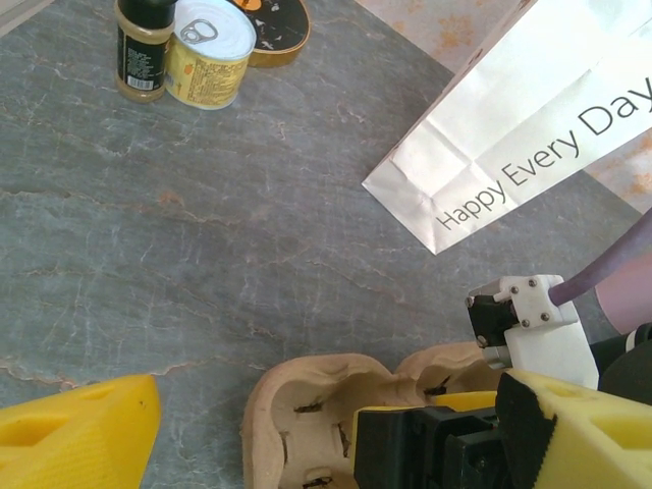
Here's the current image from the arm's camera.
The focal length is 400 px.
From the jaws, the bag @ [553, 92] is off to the right as seen in the photo.
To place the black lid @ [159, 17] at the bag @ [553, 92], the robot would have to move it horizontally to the right in the image.
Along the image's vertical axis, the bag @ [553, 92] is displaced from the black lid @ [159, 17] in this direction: down.
